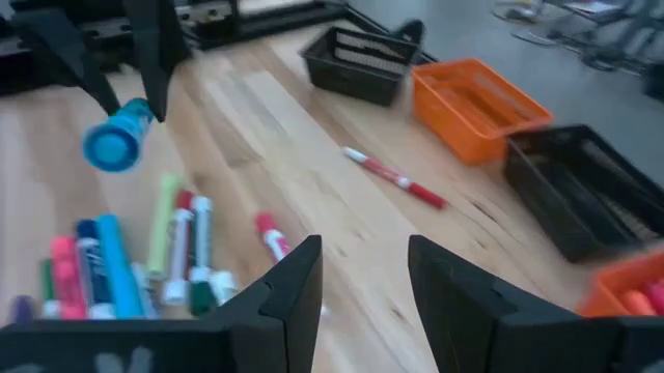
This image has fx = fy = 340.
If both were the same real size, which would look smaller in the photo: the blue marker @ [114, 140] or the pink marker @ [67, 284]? the pink marker
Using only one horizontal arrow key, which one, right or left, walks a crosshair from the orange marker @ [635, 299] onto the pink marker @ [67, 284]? left
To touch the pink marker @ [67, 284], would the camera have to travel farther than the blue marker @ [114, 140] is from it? yes
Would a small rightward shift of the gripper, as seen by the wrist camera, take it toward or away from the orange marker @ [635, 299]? toward
